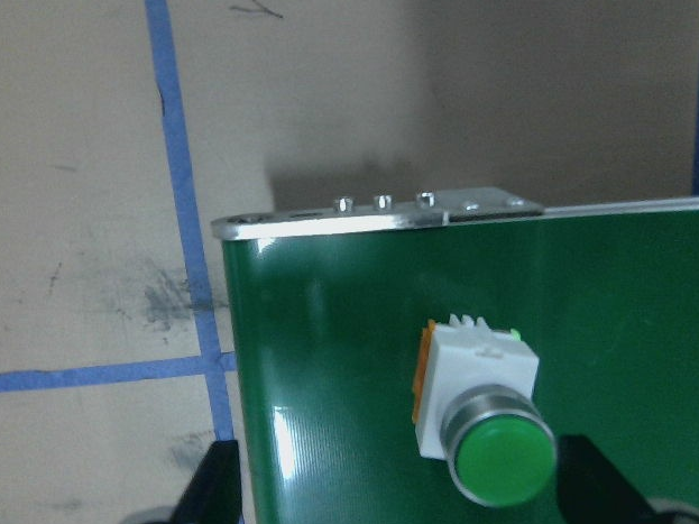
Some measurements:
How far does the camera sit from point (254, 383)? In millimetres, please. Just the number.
194
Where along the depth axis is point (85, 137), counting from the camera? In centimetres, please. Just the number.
23.9
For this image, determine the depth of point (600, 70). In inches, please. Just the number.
9.1
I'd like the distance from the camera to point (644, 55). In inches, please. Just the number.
9.0
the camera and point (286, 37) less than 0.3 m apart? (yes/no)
yes
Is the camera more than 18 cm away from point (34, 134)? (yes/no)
yes
